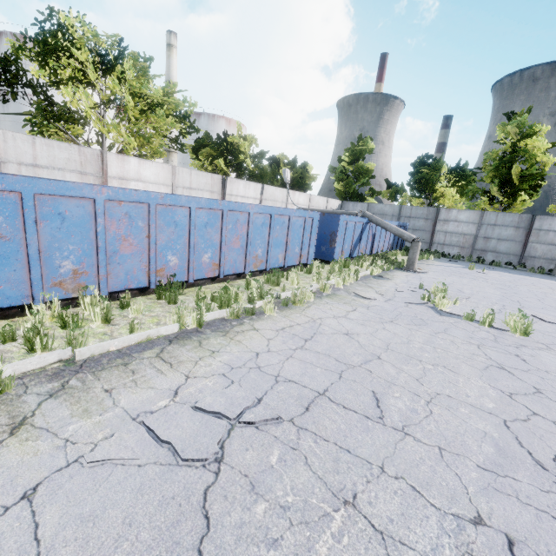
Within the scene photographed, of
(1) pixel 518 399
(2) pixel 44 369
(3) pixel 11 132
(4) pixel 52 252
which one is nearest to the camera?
(2) pixel 44 369

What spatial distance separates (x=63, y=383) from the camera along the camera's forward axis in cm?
323

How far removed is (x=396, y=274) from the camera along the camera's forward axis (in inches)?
482

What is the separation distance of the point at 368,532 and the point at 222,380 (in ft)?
7.12

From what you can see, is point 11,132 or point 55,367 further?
point 11,132

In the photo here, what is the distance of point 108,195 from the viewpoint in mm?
5137

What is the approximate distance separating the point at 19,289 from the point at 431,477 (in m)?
6.14

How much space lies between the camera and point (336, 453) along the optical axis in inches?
105

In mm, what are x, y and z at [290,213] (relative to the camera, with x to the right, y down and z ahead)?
(434, -2228, 9570)

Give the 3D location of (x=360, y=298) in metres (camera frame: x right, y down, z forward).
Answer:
(2.37, 0.59, 8.02)

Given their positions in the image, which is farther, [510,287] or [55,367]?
[510,287]

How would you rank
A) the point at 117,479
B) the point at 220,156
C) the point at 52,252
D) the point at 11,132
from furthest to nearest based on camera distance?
1. the point at 220,156
2. the point at 11,132
3. the point at 52,252
4. the point at 117,479

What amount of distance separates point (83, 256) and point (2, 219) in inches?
47.2

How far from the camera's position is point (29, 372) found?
336 centimetres

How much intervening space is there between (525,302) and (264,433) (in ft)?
36.5

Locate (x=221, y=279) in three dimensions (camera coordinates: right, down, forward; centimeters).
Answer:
(-164, 4, 803)

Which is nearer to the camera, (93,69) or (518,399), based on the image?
(518,399)

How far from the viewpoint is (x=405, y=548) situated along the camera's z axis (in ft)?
6.43

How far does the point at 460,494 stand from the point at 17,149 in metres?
13.4

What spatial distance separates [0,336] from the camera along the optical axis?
380cm

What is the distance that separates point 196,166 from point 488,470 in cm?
1912

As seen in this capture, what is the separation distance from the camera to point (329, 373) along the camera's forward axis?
158 inches

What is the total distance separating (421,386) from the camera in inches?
156
